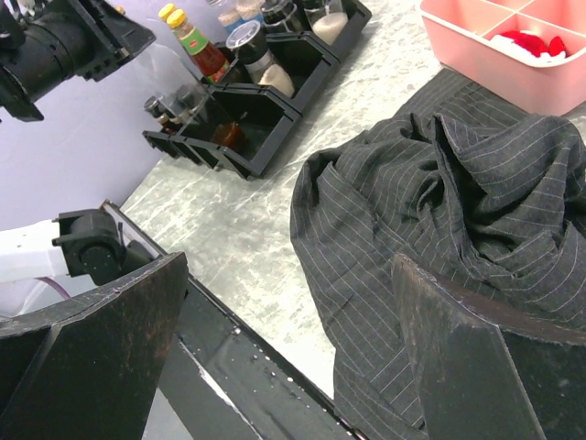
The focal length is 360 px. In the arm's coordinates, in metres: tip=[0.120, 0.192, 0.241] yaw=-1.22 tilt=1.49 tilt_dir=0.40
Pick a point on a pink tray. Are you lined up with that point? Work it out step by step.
Pink tray: pixel (464, 32)
Spot straight below the gripper: (423, 372)
Gap right in the picture ≈ 0.125 m
Gap up in the picture ≈ 0.334 m
Picture right, in the arm's axes = (cos(yaw), sin(yaw)) = (cos(-1.22), sin(-1.22)) = (0.344, -0.939)
Picture up, in the arm's axes = (-sin(yaw), cos(yaw)) = (0.939, 0.344)
Move = gap right * picture right + gap up * picture up = 0.125 * (0.344, -0.939) + 0.334 * (0.939, 0.344) = (0.357, -0.002) m
Target = tip + move = (0.120, 0.192) + (0.357, -0.002) = (0.477, 0.190) m
Length of the move = sqrt(0.357^2 + (-0.002)^2) = 0.357 m
Lined up (within 0.02 m)? 0.357 >= 0.02, so no
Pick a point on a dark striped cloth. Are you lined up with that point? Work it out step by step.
Dark striped cloth: pixel (464, 183)
Spot straight below the gripper: (423, 372)
Gap right in the picture ≈ 0.077 m
Gap up in the picture ≈ 0.128 m
Picture right, in the arm's axes = (cos(yaw), sin(yaw)) = (cos(-1.22), sin(-1.22)) = (0.344, -0.939)
Picture up, in the arm's axes = (-sin(yaw), cos(yaw)) = (0.939, 0.344)
Move = gap right * picture right + gap up * picture up = 0.077 * (0.344, -0.939) + 0.128 * (0.939, 0.344) = (0.147, -0.028) m
Target = tip + move = (0.120, 0.192) + (0.147, -0.028) = (0.267, 0.164) m
Length of the move = sqrt(0.147^2 + (-0.028)^2) = 0.150 m
Lined up (within 0.02 m)? 0.150 >= 0.02, so no
